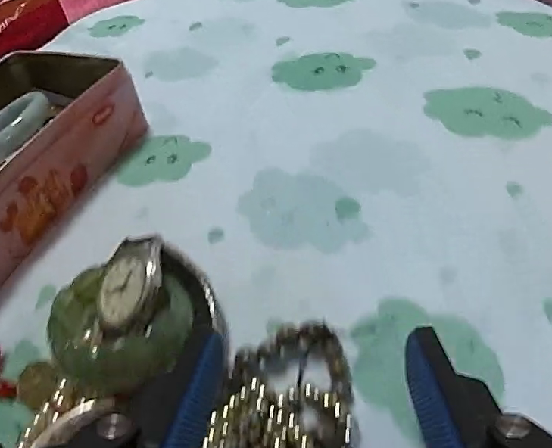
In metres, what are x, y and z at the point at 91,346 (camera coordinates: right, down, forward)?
(-0.062, 0.041, 0.143)

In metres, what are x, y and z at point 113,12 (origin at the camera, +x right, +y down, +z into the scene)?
(-0.169, -0.214, 0.419)

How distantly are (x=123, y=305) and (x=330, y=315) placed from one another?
7.6 cm

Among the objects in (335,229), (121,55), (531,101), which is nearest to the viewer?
(335,229)

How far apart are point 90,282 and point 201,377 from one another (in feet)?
0.330

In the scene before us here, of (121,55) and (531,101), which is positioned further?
(121,55)

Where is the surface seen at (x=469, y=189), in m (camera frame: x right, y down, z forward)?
(0.085, -0.015, 0.191)

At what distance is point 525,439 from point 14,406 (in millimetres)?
184

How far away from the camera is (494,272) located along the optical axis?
16.1 centimetres

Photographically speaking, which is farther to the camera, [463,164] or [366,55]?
[366,55]

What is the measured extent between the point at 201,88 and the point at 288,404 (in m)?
0.217

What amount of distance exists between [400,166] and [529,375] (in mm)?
113

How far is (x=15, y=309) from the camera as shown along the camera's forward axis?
0.641 feet

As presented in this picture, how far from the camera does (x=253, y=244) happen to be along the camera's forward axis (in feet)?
0.647

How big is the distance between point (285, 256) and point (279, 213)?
2.5 cm

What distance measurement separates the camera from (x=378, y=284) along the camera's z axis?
0.170 meters

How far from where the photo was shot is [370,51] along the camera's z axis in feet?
0.917

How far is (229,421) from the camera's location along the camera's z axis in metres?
0.137

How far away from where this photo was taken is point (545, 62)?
0.238 m

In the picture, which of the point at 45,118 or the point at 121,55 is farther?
the point at 121,55

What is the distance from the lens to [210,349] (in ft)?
0.351

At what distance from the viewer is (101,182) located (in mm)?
247

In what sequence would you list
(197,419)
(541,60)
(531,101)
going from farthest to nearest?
(541,60) → (531,101) → (197,419)
